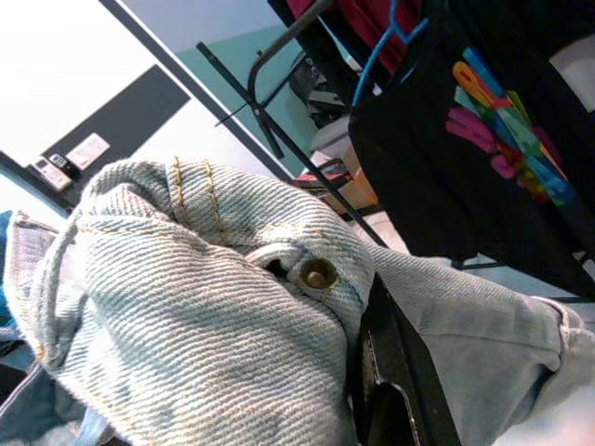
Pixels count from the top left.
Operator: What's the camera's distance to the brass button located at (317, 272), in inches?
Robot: Roughly 2.8 inches
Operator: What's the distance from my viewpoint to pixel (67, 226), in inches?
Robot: Roughly 3.0 inches
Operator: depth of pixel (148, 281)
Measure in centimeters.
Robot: Roughly 6.1 centimeters
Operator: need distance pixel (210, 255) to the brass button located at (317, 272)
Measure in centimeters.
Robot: Roughly 2.0 centimeters
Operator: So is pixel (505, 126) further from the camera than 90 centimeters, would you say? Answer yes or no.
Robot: No
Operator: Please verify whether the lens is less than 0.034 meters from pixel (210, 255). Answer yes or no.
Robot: No
